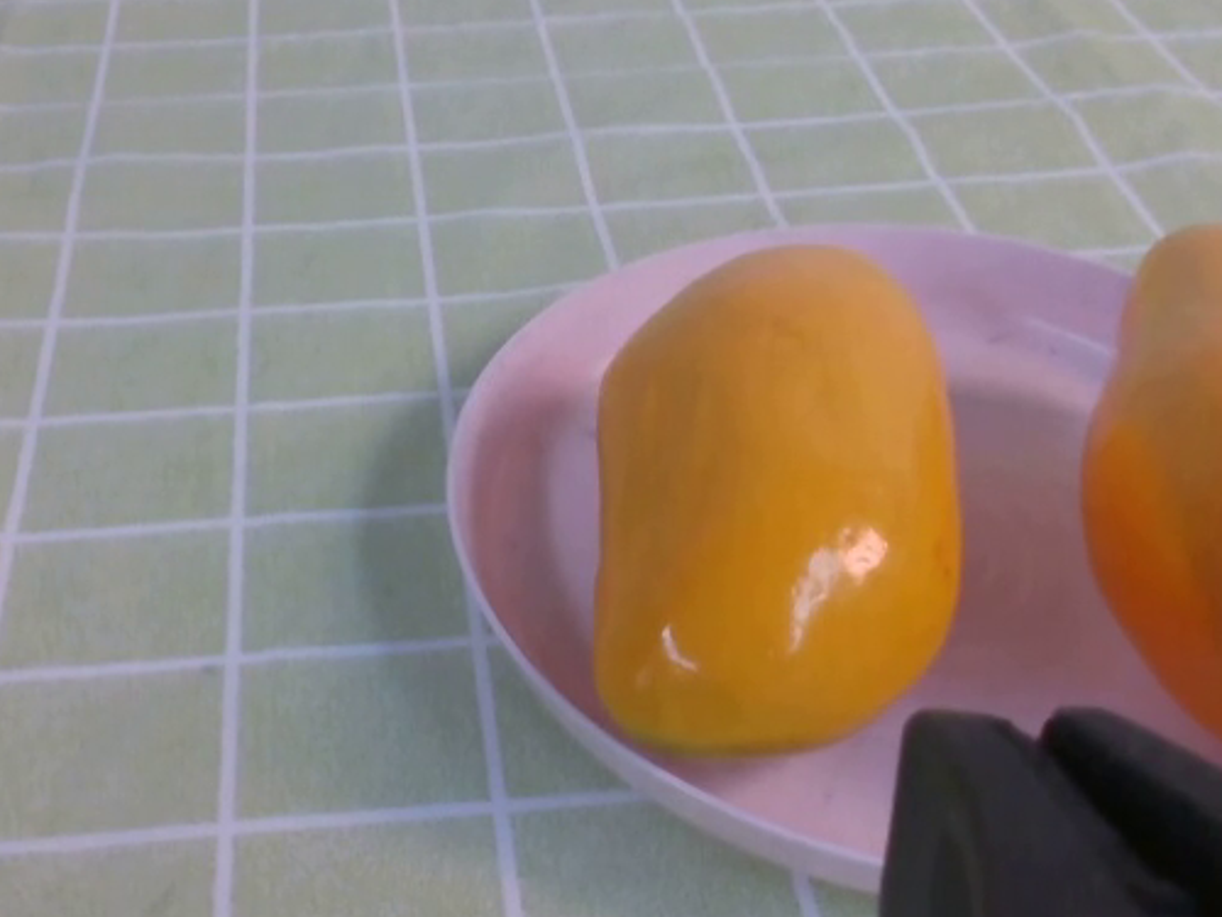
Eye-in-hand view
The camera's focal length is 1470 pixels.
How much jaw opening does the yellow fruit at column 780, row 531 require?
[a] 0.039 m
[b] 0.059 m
b

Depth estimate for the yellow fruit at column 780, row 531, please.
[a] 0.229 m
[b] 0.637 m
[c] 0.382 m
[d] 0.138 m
a

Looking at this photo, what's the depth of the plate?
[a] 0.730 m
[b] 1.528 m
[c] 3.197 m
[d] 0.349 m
d

